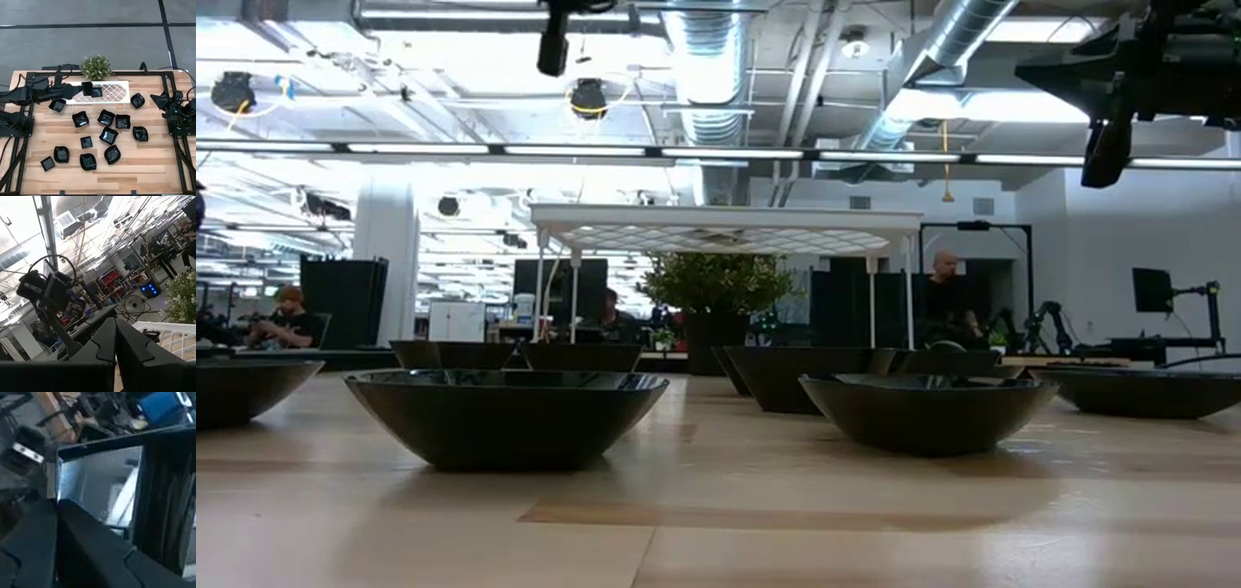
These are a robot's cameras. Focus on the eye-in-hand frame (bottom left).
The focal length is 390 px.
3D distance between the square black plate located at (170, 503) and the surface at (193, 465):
1.5 centimeters.
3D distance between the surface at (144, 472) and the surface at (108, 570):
6.9 centimeters.
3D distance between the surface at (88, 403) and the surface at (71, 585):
188.6 centimeters.
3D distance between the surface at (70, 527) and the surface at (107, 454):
4.4 centimeters.
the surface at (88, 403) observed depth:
191.9 centimeters.
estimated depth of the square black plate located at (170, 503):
14.0 centimeters.
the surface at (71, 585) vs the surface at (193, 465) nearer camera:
The surface at (71, 585).
